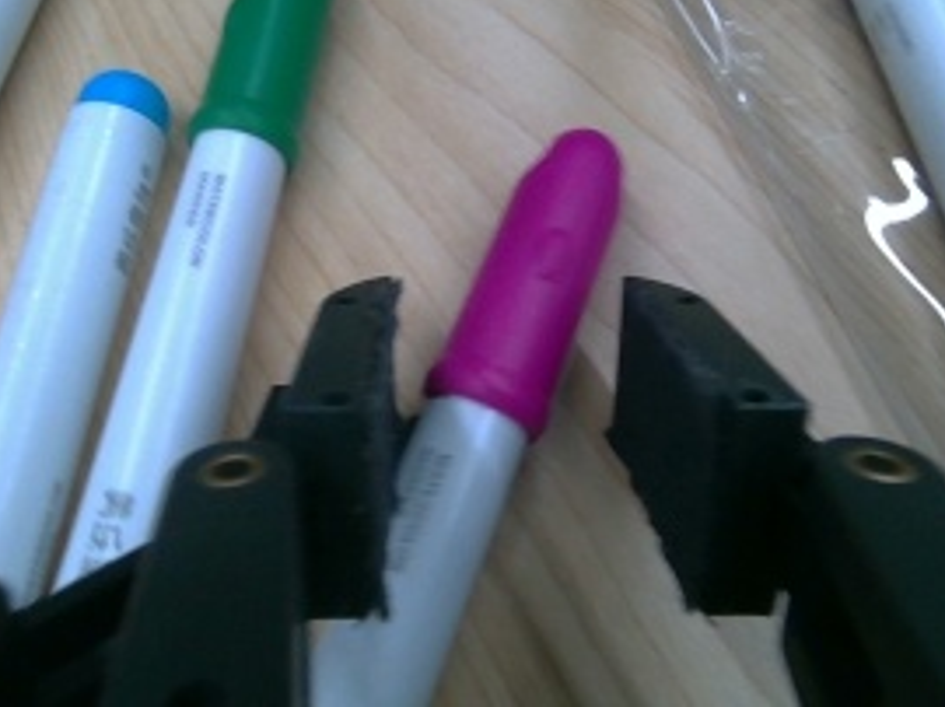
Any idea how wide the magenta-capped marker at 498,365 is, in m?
0.015 m
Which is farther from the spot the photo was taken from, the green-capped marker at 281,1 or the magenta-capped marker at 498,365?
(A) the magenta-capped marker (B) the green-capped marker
B
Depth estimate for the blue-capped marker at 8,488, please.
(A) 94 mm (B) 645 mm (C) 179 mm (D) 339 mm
A
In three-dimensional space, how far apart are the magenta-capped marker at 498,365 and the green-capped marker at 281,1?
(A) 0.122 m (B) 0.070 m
B
